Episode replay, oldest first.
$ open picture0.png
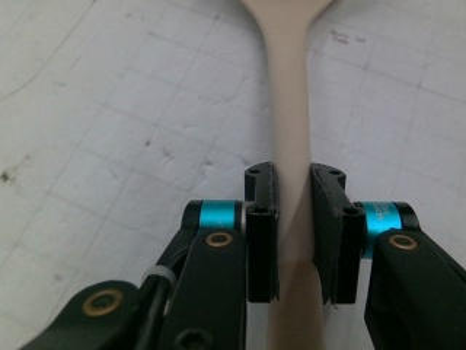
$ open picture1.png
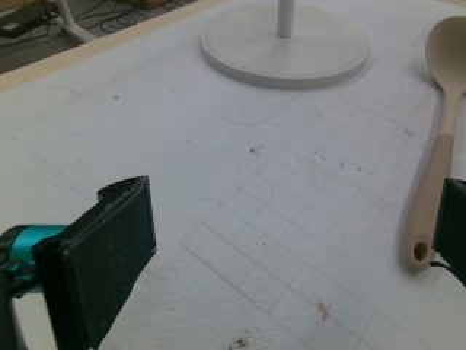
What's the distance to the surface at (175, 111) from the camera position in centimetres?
Somewhere near 30.9 centimeters.
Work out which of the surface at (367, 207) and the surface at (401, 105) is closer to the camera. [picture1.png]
The surface at (367, 207) is closer.
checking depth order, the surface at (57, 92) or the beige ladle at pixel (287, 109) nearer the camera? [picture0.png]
The beige ladle at pixel (287, 109), it seems.
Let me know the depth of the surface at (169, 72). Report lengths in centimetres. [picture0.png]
The surface at (169, 72) sits about 13.5 centimeters away.
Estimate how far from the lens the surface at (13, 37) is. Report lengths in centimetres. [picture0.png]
Its depth is about 14.4 centimeters.
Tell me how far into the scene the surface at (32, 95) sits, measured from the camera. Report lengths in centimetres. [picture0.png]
I'd say 13.4 centimeters.
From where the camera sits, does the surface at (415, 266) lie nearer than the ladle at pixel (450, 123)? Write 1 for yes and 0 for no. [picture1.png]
1
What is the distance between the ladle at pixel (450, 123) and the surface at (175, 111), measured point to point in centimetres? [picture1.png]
I'd say 26.1 centimeters.
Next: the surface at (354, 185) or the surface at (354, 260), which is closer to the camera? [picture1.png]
The surface at (354, 260) is in front.
